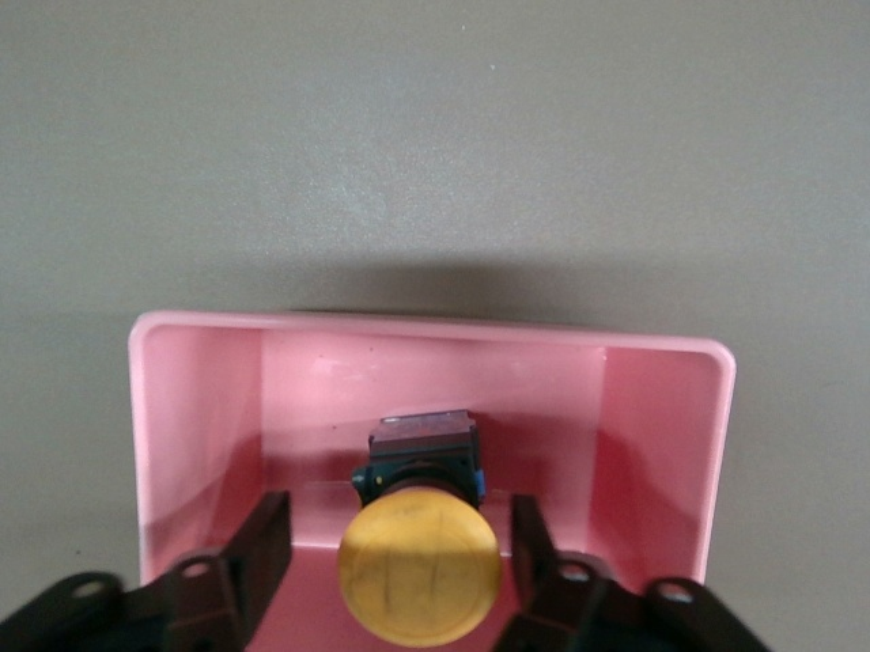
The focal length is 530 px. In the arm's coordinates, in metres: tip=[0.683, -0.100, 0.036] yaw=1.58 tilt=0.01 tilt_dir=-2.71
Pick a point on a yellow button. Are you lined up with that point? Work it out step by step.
Yellow button: at (418, 553)
Spot straight below the gripper: (403, 519)
Offset right in the image: about 0.006 m
Offset up in the image: about 0.012 m, ignoring height (the point only appears below the landing spot because of the viewpoint)
Image right, in the arm's axes = (cos(yaw), sin(yaw)) = (cos(1.58), sin(1.58)) = (-0.009, 1.000)
Image up, in the arm's axes = (-sin(yaw), cos(yaw)) = (-1.000, -0.009)
Move = offset right * image right + offset up * image up = 0.006 * (-0.009, 1.000) + 0.012 * (-1.000, -0.009) = (-0.012, 0.006) m
Goal = tip + move = (0.683, -0.100) + (-0.012, 0.006) = (0.671, -0.094) m
Distance to move = sqrt((-0.012)^2 + 0.006^2) = 0.013 m
Lined up (within 0.02 m)? 0.013 < 0.02, so yes
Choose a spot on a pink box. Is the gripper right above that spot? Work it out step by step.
Pink box: at (602, 424)
Spot straight below the gripper: (403, 519)
Offset right in the image: about 0.073 m
Offset up in the image: about 0.018 m
Image right, in the arm's axes = (cos(yaw), sin(yaw)) = (cos(1.58), sin(1.58)) = (-0.009, 1.000)
Image up, in the arm's axes = (-sin(yaw), cos(yaw)) = (-1.000, -0.009)
Move = offset right * image right + offset up * image up = 0.073 * (-0.009, 1.000) + 0.018 * (-1.000, -0.009) = (-0.019, 0.073) m
Goal = tip + move = (0.683, -0.100) + (-0.019, 0.073) = (0.664, -0.027) m
Distance to move = sqrt((-0.019)^2 + 0.073^2) = 0.075 m
Lined up (within 0.02 m)? 0.075 >= 0.02, so no
